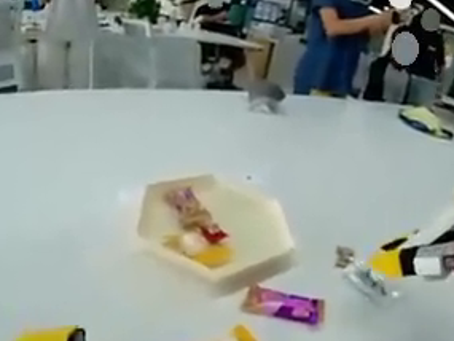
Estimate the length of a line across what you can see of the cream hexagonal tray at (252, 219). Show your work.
Real size ≈ 20.2 cm
Opposite edges: (141, 209), (293, 252)
Apparent size = √((293 − 141)² + (252 − 209)²) = 158 px
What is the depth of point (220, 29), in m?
3.844
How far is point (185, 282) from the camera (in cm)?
35.7
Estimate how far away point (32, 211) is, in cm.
38.2
